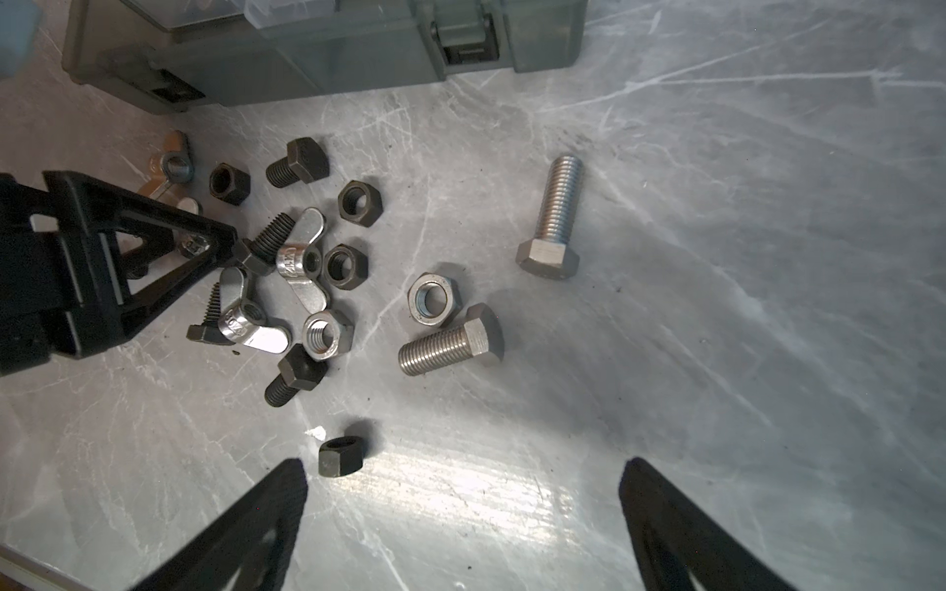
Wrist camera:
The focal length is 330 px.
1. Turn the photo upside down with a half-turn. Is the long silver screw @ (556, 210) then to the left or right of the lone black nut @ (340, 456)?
Left.
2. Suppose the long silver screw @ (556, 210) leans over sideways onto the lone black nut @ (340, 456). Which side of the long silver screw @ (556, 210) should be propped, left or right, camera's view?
Left.
